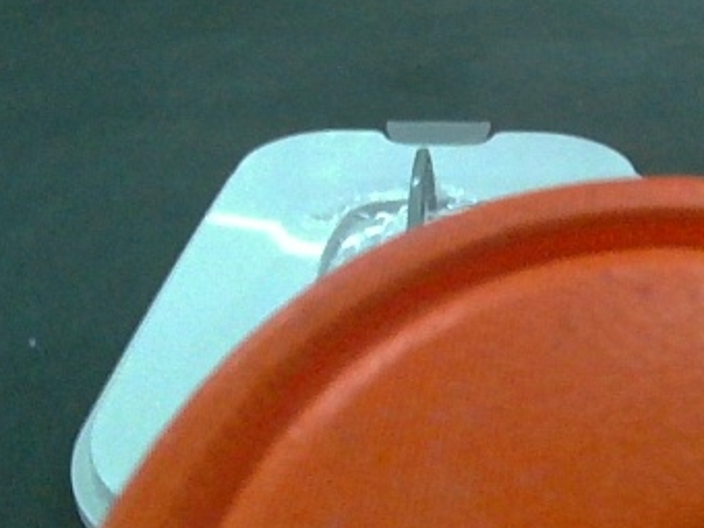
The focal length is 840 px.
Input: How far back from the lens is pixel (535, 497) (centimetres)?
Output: Somewhere near 6.2 cm.
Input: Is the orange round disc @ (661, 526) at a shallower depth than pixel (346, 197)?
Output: Yes.
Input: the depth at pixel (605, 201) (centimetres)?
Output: Estimated at 7.5 cm.
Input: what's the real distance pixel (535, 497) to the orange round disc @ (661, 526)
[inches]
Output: Roughly 0.4 in in a straight line.
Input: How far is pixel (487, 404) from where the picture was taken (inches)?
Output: That's 2.6 in.
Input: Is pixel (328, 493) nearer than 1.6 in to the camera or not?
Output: No.
